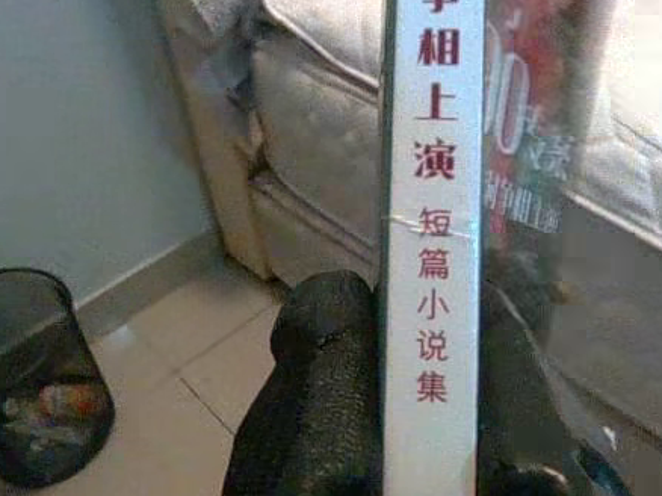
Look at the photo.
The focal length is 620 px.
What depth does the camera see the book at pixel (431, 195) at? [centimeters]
6.6 centimetres.

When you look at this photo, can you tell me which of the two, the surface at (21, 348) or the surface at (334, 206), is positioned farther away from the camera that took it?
The surface at (21, 348).

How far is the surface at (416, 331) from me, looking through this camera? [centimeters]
6.4 centimetres.

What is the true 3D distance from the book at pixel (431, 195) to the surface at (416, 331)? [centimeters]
1.5 centimetres.

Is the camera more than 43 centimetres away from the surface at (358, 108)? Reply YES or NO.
YES.

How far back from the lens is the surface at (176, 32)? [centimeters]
88.1 centimetres.

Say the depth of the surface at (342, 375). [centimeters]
6.7 centimetres.

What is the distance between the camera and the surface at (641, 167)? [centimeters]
53.4 centimetres.

